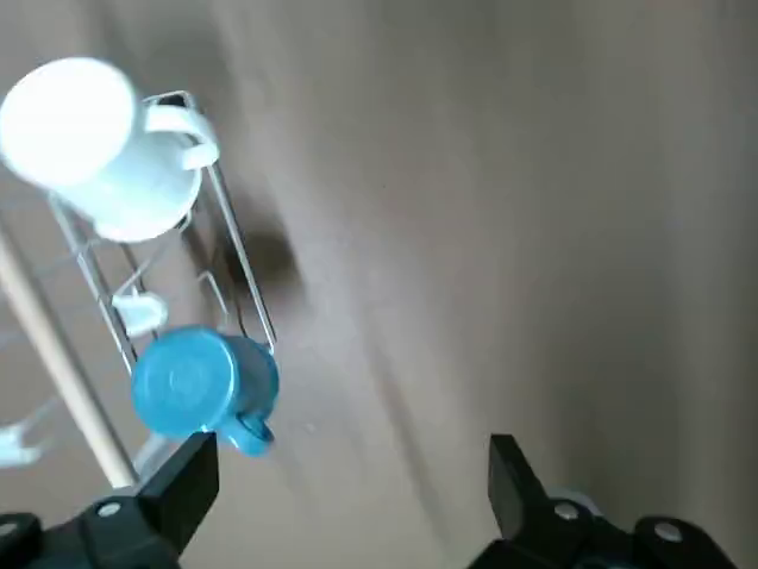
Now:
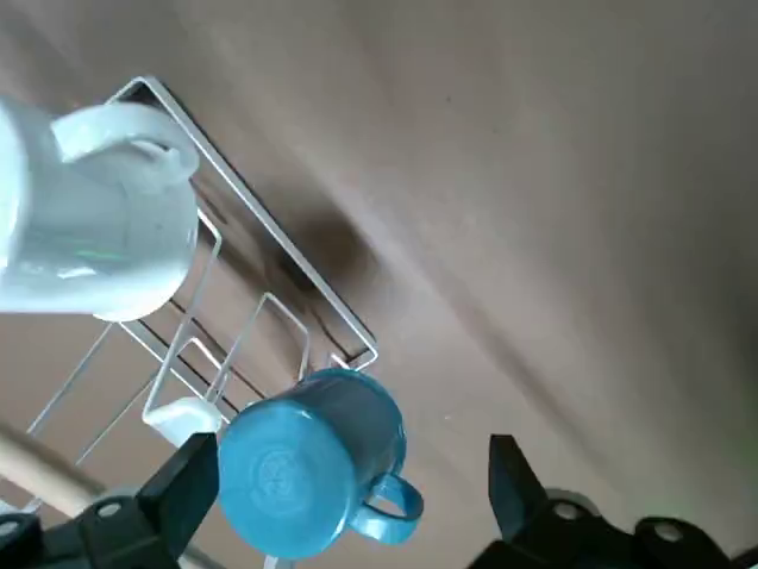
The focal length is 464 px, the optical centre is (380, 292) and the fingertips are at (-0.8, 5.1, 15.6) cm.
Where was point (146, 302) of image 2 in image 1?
[141, 230]
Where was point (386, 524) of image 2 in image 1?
[247, 437]
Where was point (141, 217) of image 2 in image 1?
[165, 177]
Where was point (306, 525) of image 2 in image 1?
[191, 415]
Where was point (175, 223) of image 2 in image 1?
[182, 190]
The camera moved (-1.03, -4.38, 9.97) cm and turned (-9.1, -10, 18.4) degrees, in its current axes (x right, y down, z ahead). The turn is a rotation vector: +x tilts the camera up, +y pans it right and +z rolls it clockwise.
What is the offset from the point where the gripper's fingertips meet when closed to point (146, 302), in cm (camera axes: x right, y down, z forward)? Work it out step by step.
Match in image 1: (141, 230)
Lens distortion: small
Without the rotation = (141, 230) rotated by (9.1, 10, -18.4) degrees = (213, 225)
Shift in y = 225 − 302 = -77 px
Pixels from centre = 225 − 292 = -67 px
Depth = (focal length × move down − pixels from centre × move ahead) ÷ shift = (464 × (-4.38) − (-67) × 9.97) ÷ (-77) = (-2032.32 − (-667.99)) ÷ (-77) = -1364.33 ÷ (-77) = 17.7 cm
Right of the camera = (x − centre x) × depth ÷ focal length = (146 − 380) × 17.7 ÷ 464 = -8.9 cm
Down from the camera = (y − centre y) × depth ÷ focal length = (302 − 292) × 17.7 ÷ 464 = 0.4 cm
Offset = (right, down, depth) − fingertips = (-8.9, 0.4, 17.7) − (-0.8, 5.1, 15.6) = (-8.1, -4.7, 2.1) cm
Between the fingers? no
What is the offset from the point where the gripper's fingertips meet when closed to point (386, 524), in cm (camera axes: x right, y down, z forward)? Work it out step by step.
Match in image 1: (247, 437)
Lens distortion: small
Without the rotation = (247, 437) rotated by (9.1, 10, -18.4) degrees = (371, 377)
Shift in y = 377 − 524 = -147 px
Pixels from centre = 377 − 292 = 85 px
Depth = (focal length × move down − pixels from centre × move ahead) ÷ shift = (464 × (-4.38) − 85 × 9.97) ÷ (-147) = (-2032.32 − 847.45) ÷ (-147) = -2879.77 ÷ (-147) = 19.6 cm
Right of the camera = (x − centre x) × depth ÷ focal length = (386 − 380) × 19.6 ÷ 464 = 0.3 cm
Down from the camera = (y − centre y) × depth ÷ focal length = (524 − 292) × 19.6 ÷ 464 = 9.8 cm
Offset = (right, down, depth) − fingertips = (0.3, 9.8, 19.6) − (-0.8, 5.1, 15.6) = (1.1, 4.7, 4.0) cm
Between the fingers? no
